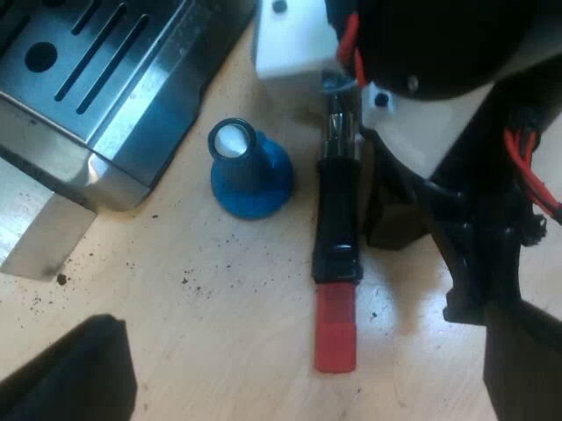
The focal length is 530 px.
depth of pixel (239,310)
(A) 31.2cm
(B) 15.0cm
(C) 64.6cm
(D) 7.3cm
A
How far is pixel (5,162) from me, looking through this camera?
(A) 29.1cm
(B) 14.6cm
A
Give me the range from the camera to pixel (310,321).
(A) 14.6cm
(B) 30.6cm
(C) 7.0cm
B
does pixel (226,359) sit further than 40cm away from the lens
(A) Yes
(B) No
B
Pixel (310,321) from pixel (225,189), distance?
(A) 4.8cm
(B) 9.1cm
B
camera to pixel (225,189) distance pls
(A) 31.0cm
(B) 21.3cm
A
